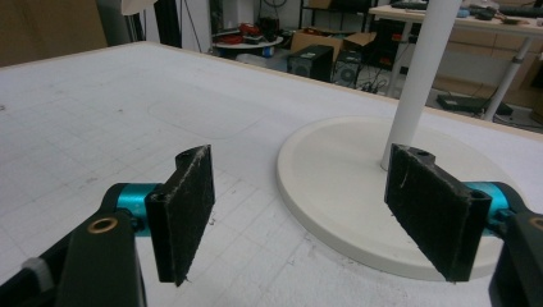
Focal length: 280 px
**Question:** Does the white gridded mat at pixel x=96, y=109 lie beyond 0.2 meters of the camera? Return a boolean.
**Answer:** True

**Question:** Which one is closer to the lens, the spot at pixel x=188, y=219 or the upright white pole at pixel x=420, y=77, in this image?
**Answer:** The spot at pixel x=188, y=219.

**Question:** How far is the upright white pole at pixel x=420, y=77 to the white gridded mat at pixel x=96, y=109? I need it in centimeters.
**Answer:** 37.3 centimeters.

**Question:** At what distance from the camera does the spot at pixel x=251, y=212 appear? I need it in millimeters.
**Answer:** 218 millimeters.

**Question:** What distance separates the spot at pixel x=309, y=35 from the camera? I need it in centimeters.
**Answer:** 243.1 centimeters.

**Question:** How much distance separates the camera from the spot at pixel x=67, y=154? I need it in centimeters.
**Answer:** 27.5 centimeters.

